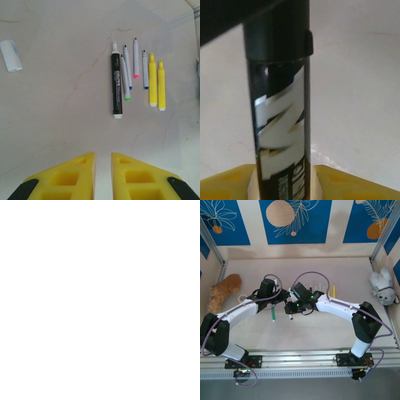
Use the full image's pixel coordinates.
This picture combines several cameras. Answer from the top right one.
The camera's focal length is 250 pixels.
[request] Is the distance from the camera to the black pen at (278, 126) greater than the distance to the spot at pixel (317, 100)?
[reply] No.
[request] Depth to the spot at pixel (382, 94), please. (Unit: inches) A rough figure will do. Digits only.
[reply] 7
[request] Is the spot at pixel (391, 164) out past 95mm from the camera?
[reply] Yes.
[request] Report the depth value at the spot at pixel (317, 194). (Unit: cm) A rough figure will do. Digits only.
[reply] 8
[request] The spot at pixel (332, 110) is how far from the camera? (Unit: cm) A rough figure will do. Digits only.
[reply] 20
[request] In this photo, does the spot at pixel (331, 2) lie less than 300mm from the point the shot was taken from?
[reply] Yes.
